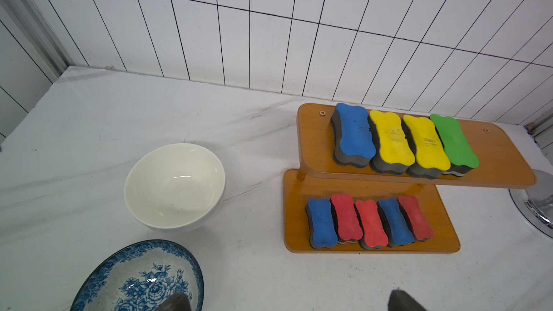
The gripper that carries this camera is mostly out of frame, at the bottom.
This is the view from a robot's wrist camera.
[request] What lateral correction lines the TCP up with the white bowl at (173, 187)?
[reply] 16.7 centimeters to the left
[request] The gripper needs to line up with the blue eraser at (353, 135); what side-to-side move does that take?
[reply] 7.1 centimeters to the right
[request] Where's the blue-patterned plate at (135, 294) relative to the claw, left or right?
[reply] left
[request] Would moving the gripper 51 centimeters in its pointing direction leave it still before the white bowl at (173, 187)? Answer yes or no.
[reply] no
[request] Gripper-frame vertical error to the blue eraser at (353, 135)?
[reply] 3.1 centimeters up
